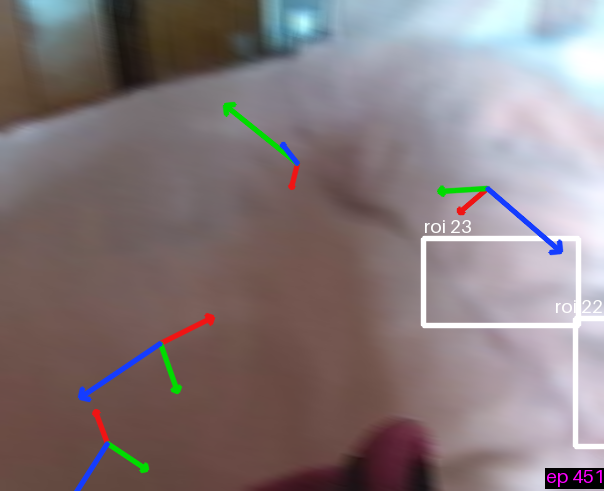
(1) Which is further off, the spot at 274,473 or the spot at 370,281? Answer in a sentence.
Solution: Of the spot at 274,473 and the spot at 370,281, the more distant from the viewpoint is the spot at 370,281.
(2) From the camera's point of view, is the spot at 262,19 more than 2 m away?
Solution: yep
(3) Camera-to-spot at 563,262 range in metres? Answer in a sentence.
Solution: The distance between the lens and the spot at 563,262 is 0.253 m.
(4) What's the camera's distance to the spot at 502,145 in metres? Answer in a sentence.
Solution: As far as I can tell, the spot at 502,145 is 0.322 m from the camera.
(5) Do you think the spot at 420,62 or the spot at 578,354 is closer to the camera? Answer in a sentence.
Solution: Out of the spot at 420,62 and the spot at 578,354, closest to the camera is the spot at 578,354.
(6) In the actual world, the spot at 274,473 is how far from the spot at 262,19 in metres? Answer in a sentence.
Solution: Measured point to point, the spot at 274,473 and the spot at 262,19 are 3.259 m apart.
